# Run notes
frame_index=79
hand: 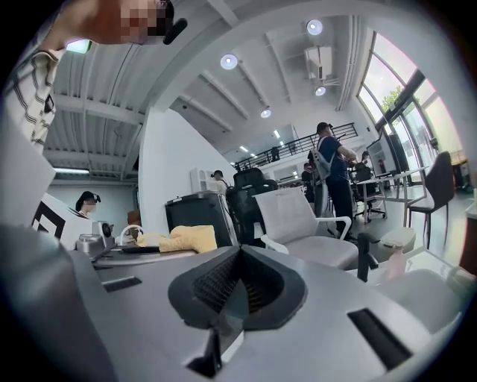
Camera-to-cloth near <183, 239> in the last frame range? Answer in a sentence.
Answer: The range from the camera to the cloth near <183, 239> in the last frame is 0.4 feet.
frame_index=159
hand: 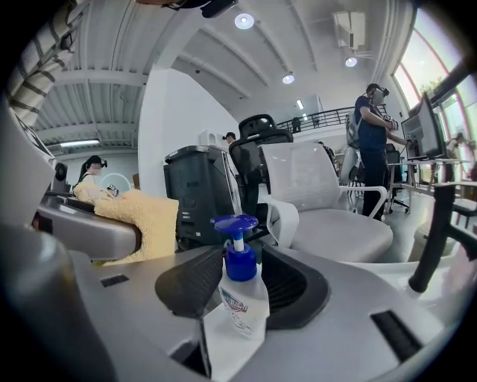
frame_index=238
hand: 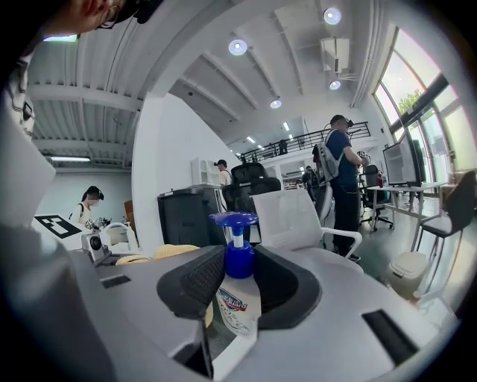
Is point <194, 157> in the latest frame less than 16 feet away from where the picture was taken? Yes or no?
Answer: yes
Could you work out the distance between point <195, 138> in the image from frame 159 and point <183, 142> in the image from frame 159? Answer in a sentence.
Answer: The vector from point <195, 138> in the image from frame 159 to point <183, 142> in the image from frame 159 has a length of 1.1 feet.
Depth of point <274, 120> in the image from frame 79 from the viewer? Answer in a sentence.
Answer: Along the camera's viewing axis, point <274, 120> in the image from frame 79 is 18.0 feet out.
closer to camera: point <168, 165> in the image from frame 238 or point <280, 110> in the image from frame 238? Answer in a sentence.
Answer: For point <168, 165> in the image from frame 238 versus point <280, 110> in the image from frame 238, closer to the camera is point <168, 165> in the image from frame 238.
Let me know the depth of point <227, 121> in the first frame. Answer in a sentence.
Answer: The z-distance from the camera to point <227, 121> in the first frame is 18.9 feet.
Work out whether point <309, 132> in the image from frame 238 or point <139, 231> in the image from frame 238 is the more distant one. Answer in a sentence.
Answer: Of the two, point <309, 132> in the image from frame 238 and point <139, 231> in the image from frame 238, the farther is point <309, 132> in the image from frame 238.
